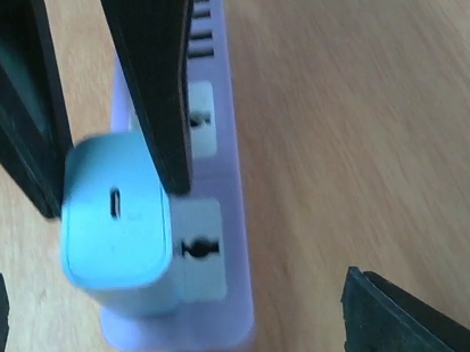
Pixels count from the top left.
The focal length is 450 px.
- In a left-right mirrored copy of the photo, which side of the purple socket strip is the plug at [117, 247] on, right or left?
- Right
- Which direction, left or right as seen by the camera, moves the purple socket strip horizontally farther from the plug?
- Right
